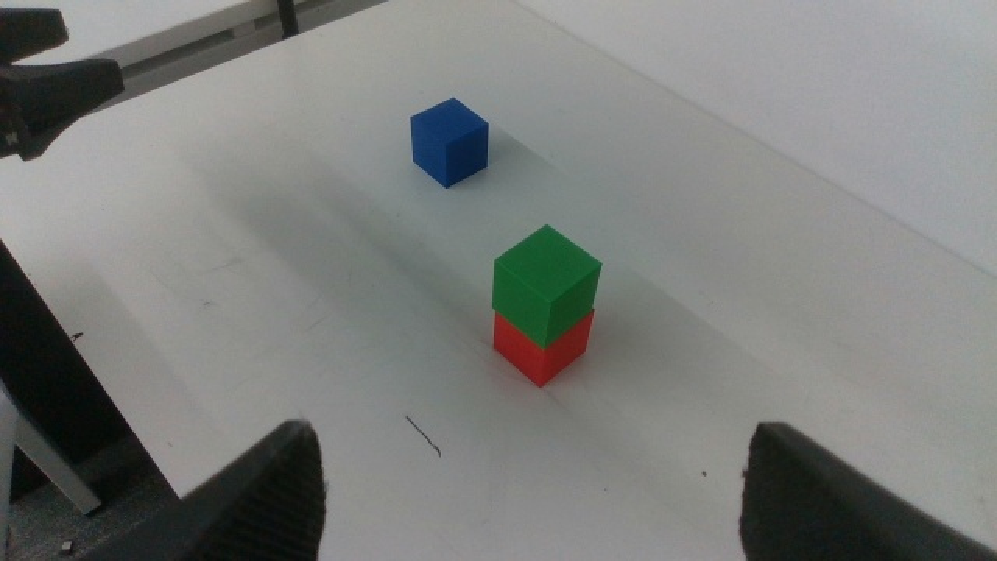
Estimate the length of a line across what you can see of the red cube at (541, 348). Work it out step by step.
Actual span: about 6.8 cm
Edge pixels: (496, 350), (586, 348)
Span in pixels = sqrt((586 - 496)^2 + (350 - 348)^2) = 90 px
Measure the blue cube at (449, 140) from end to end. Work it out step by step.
Actual span: about 7.0 cm
Edge pixels: (433, 107), (468, 177)
Span in pixels = sqrt((468 - 433)^2 + (177 - 107)^2) = 78 px
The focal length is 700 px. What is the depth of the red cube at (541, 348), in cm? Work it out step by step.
Depth = focal length * actual span / span in pixels = 700 * 6.8 / 90 = 52.9 cm
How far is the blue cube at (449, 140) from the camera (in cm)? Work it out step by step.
Depth = focal length * actual span / span in pixels = 700 * 7.0 / 78 = 62.8 cm
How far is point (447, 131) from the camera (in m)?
0.62
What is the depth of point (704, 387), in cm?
52.4
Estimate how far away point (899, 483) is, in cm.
48.6
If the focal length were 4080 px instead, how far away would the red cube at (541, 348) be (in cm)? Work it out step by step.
Depth = focal length * actual span / span in pixels = 4080 * 6.8 / 90 = 308.3 cm
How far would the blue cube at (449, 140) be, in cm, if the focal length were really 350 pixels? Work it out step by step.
Depth = focal length * actual span / span in pixels = 350 * 7.0 / 78 = 31.4 cm
